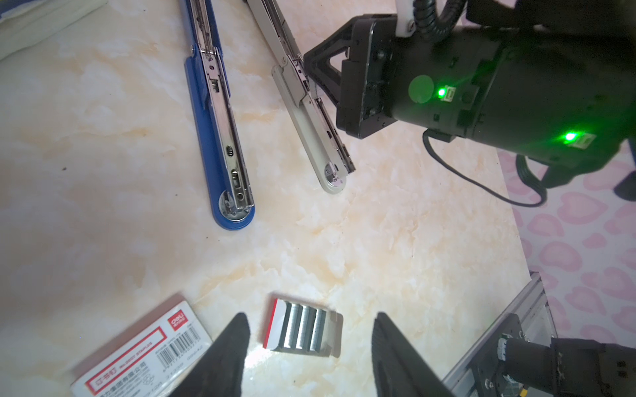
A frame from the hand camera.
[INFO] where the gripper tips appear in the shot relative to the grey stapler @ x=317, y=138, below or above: below
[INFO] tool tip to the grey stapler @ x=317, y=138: 21.3 cm
